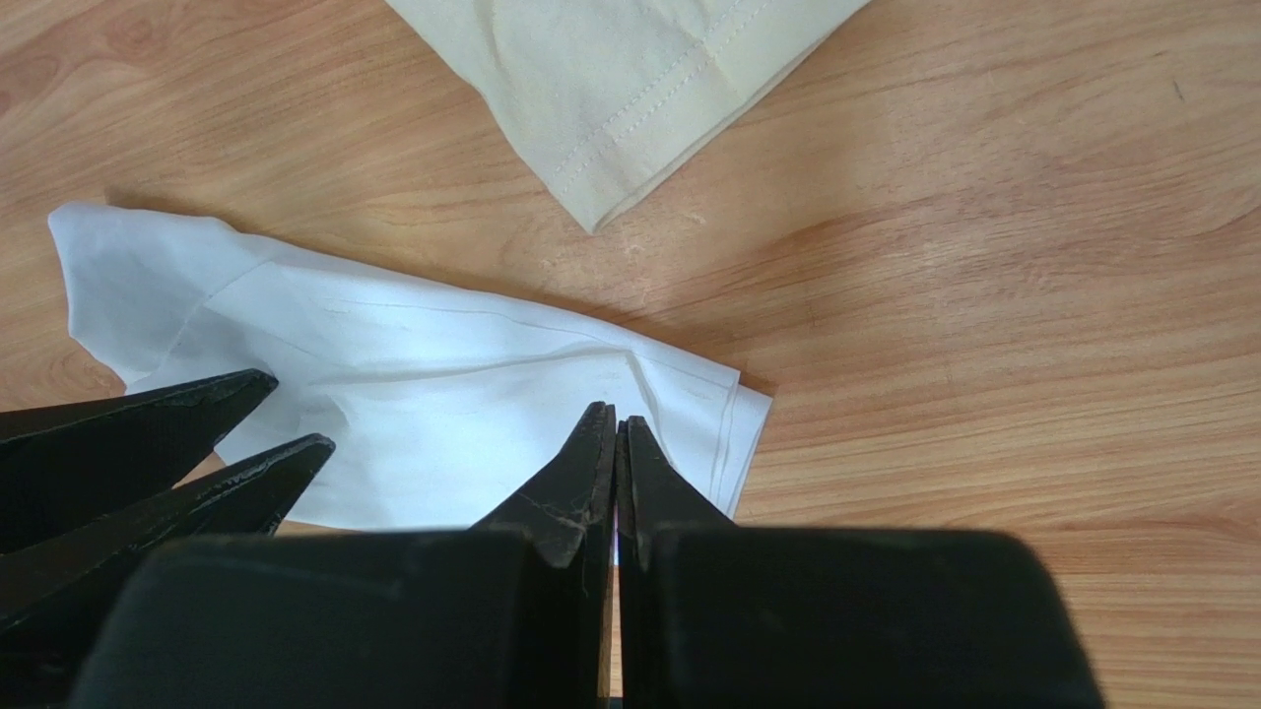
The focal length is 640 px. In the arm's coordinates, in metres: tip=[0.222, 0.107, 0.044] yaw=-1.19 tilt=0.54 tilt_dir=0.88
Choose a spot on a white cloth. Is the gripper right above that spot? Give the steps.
White cloth: pixel (444, 375)
Where the gripper would land: (650, 371)
Error right in the picture ≈ -0.065 m
Error up in the picture ≈ -0.009 m
Picture right, in the arm's axes = (cos(yaw), sin(yaw)) = (cos(-1.19), sin(-1.19)) = (0.372, -0.928)
Picture up, in the arm's axes = (-sin(yaw), cos(yaw)) = (0.928, 0.372)
Move = error right · picture right + error up · picture up = -0.065 · (0.372, -0.928) + (-0.009) · (0.928, 0.372) = (-0.033, 0.057) m
Target = tip + move = (0.222, 0.107) + (-0.033, 0.057) = (0.189, 0.164) m
Distance to move = √((-0.033)² + 0.057²) = 0.066 m
Lined up (within 0.02 m)? 0.066 ≥ 0.02, so no
